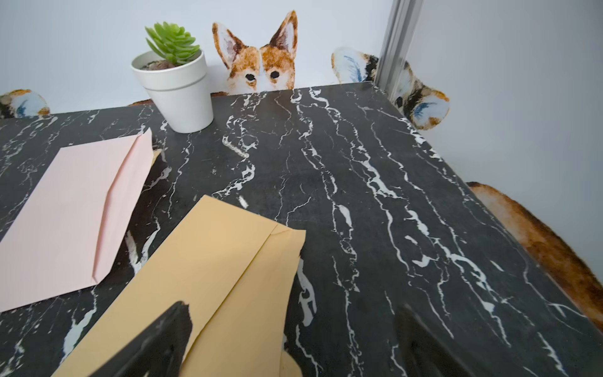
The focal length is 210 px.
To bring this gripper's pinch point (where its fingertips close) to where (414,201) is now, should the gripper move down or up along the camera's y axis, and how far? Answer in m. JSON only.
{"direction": "up", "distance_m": 0.040}

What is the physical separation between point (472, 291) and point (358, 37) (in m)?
0.404

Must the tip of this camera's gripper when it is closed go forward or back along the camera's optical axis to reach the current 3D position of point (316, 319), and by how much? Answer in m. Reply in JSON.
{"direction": "forward", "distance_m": 0.066}

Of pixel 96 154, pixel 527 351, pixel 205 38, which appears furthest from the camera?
pixel 205 38

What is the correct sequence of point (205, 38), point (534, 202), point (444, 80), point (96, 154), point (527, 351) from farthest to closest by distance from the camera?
1. point (205, 38)
2. point (444, 80)
3. point (96, 154)
4. point (534, 202)
5. point (527, 351)

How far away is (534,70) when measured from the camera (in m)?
0.221

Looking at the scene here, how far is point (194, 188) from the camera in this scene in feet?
0.815

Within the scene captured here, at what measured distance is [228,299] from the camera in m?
0.171

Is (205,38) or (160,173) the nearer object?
(160,173)

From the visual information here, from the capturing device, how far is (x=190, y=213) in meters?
0.224

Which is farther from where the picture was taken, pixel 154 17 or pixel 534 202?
pixel 154 17

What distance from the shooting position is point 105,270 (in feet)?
0.606

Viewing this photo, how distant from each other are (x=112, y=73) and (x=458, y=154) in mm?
580

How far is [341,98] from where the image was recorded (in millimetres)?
376

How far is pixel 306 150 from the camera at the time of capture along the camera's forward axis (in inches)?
11.35

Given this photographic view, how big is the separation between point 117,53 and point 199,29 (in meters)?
0.143

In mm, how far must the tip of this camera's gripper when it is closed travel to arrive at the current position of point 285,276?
88

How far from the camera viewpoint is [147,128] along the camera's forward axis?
32.8cm

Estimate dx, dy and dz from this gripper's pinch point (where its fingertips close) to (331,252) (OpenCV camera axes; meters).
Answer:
(0.035, 0.003, 0.099)

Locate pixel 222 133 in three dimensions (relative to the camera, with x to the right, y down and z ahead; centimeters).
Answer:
(-10.4, -8.0, 31.6)

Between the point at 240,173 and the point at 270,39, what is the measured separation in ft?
0.836

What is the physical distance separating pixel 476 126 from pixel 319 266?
0.931 feet

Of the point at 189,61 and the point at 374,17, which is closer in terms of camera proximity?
the point at 189,61

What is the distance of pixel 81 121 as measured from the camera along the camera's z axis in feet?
1.144

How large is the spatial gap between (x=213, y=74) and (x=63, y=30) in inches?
8.50

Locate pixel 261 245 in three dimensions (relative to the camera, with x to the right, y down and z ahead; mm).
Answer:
(-29, 48, 200)

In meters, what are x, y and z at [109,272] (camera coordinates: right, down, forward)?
(-0.163, 0.068, 0.188)
